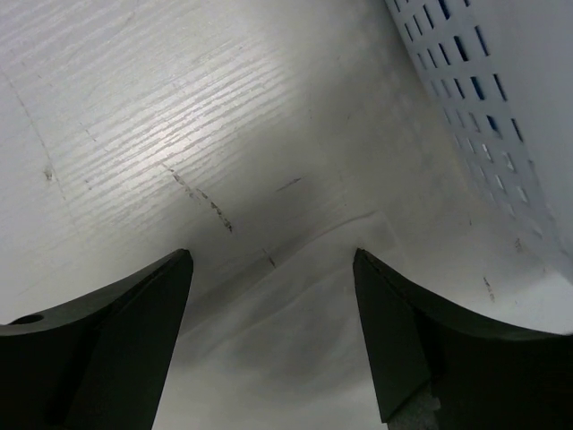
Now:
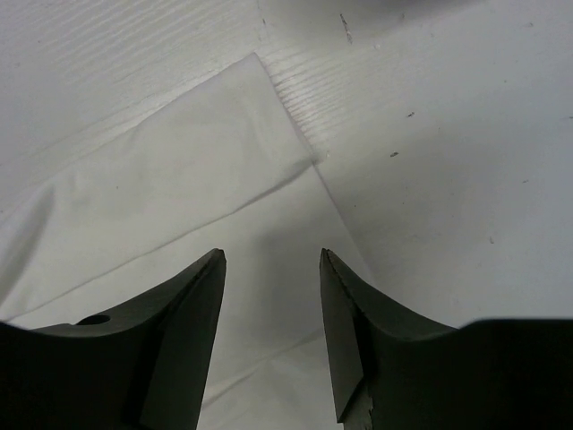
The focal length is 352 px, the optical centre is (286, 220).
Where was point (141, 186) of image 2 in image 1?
out of view
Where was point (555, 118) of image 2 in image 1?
out of view
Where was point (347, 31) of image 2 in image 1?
[491, 294]
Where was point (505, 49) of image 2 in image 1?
out of view
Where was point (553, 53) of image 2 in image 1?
out of view
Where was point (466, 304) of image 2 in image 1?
out of view
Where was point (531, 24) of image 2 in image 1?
out of view
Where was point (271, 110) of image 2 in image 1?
hidden
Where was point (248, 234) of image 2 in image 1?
out of view
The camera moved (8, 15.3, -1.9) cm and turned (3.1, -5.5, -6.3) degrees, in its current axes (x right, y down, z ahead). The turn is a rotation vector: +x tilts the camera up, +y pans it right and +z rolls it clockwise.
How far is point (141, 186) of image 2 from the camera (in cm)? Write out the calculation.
Same point in image 1: out of view, so can't triangulate
Depth by eye ≈ 19.0 cm
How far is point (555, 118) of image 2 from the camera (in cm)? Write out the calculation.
Same point in image 1: out of view, so can't triangulate
Depth by eye ≈ 18.3 cm
